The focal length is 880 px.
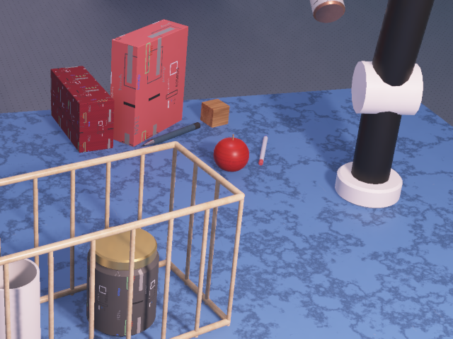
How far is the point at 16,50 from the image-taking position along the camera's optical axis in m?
3.846

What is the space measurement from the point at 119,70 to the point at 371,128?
442 millimetres

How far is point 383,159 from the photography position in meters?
1.424

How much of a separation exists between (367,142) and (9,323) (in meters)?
0.699

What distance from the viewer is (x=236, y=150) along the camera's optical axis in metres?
1.480

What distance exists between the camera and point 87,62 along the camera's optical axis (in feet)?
12.449

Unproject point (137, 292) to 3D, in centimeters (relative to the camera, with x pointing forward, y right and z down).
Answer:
(106.7, -10.8, 14.9)

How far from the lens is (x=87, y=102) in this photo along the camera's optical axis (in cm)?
148.9

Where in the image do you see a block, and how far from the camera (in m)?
(214, 113), 1.650 m

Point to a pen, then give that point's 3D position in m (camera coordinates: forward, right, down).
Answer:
(262,150), at (1.577, 0.065, -0.034)

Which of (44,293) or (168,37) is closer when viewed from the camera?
(44,293)

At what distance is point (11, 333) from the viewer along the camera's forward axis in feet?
3.312

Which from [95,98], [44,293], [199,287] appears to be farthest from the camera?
[95,98]

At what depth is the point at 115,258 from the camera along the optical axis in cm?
104.8

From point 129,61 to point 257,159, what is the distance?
0.934ft

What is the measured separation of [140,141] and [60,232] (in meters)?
0.327

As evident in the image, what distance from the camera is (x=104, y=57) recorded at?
152.09 inches

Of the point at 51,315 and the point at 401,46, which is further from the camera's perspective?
the point at 401,46

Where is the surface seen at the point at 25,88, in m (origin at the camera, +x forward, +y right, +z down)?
(3.493, -0.798, -0.322)
